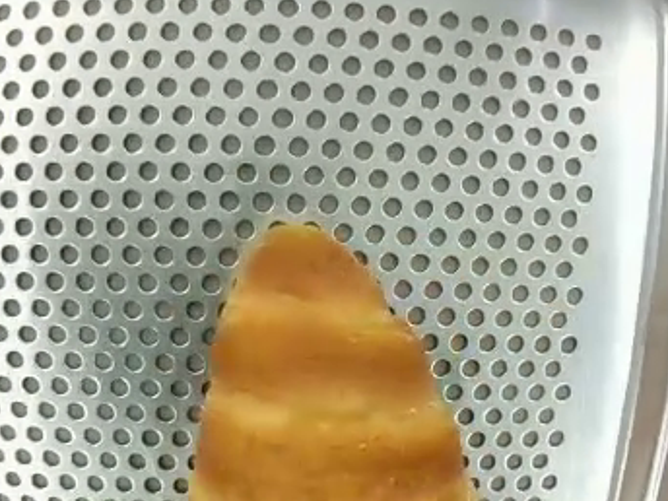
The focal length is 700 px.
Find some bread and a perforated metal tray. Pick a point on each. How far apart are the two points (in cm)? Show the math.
Bread: at (331, 490), depth ≈ 14.1 cm
Perforated metal tray: at (6, 134), depth ≈ 15.9 cm
Gap across the image ≈ 11.6 cm
Depth gap = 15.9 − 14.1 = 1.8 cm
Distance = √(gap across the image² + depth gap²) = √(11.6² + 1.8²) = 11.7 cm
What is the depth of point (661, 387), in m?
0.186
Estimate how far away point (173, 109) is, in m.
0.163
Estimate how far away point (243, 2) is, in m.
0.158
